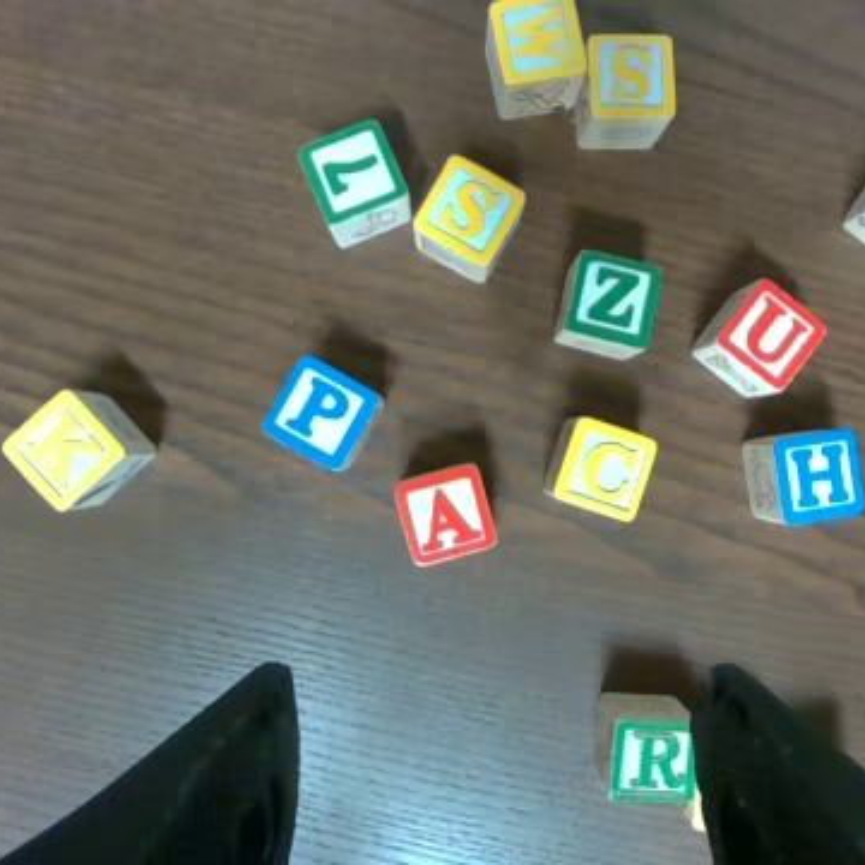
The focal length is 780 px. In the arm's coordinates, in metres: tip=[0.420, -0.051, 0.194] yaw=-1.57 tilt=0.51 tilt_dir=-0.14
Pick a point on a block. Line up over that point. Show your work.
Block: at (445, 510)
Spot straight below the gripper: (446, 557)
Offset right in the image ≈ -0.001 m
Offset up in the image ≈ 0.016 m
Image right, in the arm's axes = (cos(yaw), sin(yaw)) = (cos(-1.57), sin(-1.57)) = (0.001, -1.000)
Image up, in the arm's axes = (-sin(yaw), cos(yaw)) = (1.000, 0.001)
Move = offset right · image right + offset up · image up = -0.001 · (0.001, -1.000) + 0.016 · (1.000, 0.001) = (0.016, 0.001) m
Goal = tip + move = (0.420, -0.051) + (0.016, 0.001) = (0.436, -0.050) m
Distance to move = √(0.016² + 0.001²) = 0.016 m
Already lined up (within 0.02 m)? 0.016 < 0.02, so yes
